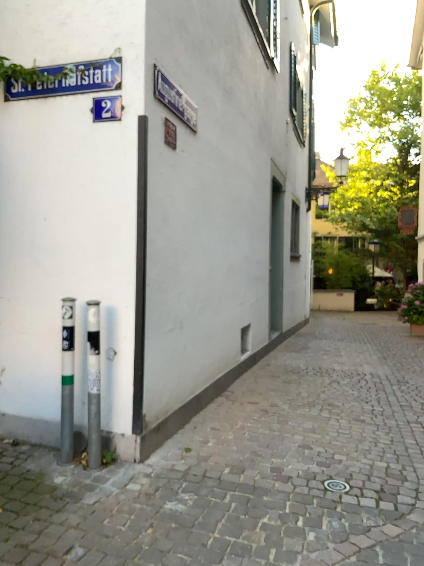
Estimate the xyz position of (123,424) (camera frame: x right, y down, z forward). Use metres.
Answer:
(-0.55, 0.93, 3.00)

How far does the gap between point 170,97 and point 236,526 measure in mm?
2776

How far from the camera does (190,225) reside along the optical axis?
3.92 metres

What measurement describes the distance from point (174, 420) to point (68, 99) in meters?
2.41

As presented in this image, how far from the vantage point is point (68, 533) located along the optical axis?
7.25 feet

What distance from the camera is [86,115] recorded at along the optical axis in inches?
123

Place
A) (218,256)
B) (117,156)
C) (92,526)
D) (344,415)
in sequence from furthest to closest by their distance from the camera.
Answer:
(218,256) → (344,415) → (117,156) → (92,526)

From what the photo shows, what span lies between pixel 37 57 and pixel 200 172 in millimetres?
1554

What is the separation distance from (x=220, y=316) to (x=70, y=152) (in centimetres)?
237

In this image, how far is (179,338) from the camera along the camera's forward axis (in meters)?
3.71

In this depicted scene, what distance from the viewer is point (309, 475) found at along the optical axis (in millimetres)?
2906

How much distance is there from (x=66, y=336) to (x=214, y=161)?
2287 mm

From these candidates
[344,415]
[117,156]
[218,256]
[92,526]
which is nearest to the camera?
[92,526]

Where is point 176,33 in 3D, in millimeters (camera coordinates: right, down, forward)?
(-259, -1830, 3582)

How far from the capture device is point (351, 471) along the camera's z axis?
3008 mm

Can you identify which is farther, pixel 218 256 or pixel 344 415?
pixel 218 256

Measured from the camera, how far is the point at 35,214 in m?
3.24

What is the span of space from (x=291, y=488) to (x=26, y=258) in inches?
88.4

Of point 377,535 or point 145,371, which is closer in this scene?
point 377,535

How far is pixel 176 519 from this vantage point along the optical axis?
7.72 ft

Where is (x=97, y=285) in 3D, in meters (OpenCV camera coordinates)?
(-0.74, 0.05, 3.10)

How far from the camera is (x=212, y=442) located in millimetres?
3365

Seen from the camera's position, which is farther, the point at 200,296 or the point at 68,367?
the point at 200,296
